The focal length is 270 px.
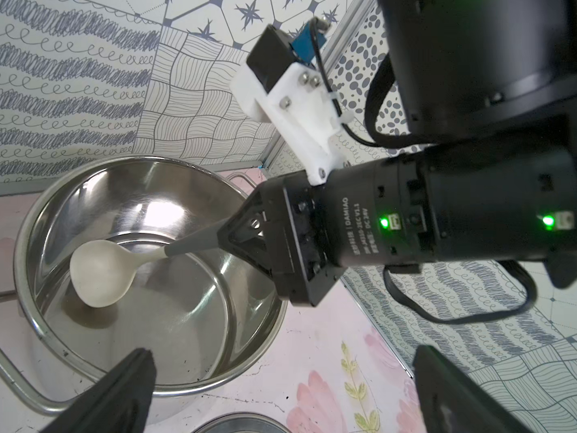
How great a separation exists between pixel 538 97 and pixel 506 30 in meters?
0.023

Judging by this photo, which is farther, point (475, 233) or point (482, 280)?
point (482, 280)

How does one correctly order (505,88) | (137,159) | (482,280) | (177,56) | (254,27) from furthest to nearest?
1. (482,280)
2. (254,27)
3. (177,56)
4. (137,159)
5. (505,88)

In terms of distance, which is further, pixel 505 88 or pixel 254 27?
pixel 254 27

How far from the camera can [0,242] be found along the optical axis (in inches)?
13.55

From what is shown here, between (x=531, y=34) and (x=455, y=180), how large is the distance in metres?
0.050

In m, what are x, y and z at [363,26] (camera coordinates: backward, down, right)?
(-0.604, -0.402, 0.167)

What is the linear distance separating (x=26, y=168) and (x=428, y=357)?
560 mm

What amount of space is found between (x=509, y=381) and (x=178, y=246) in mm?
682

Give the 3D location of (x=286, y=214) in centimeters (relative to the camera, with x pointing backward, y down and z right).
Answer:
(-13.5, -0.1, -0.1)

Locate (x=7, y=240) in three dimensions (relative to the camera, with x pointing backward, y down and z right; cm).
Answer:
(-35.0, 3.0, -36.9)

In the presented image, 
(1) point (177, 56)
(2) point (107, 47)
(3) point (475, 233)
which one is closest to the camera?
(3) point (475, 233)

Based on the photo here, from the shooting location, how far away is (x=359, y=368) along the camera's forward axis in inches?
21.35

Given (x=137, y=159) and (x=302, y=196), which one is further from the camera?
(x=137, y=159)

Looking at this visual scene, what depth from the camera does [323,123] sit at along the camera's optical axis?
166 mm

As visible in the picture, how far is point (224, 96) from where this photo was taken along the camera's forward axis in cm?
55.3

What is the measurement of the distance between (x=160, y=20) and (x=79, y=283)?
347mm

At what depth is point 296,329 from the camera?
517 mm

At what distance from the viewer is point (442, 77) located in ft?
0.317

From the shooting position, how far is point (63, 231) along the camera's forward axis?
297mm

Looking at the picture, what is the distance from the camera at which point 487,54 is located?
0.286ft

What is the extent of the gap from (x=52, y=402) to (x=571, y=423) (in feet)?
2.552

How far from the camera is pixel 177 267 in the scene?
1.488 ft
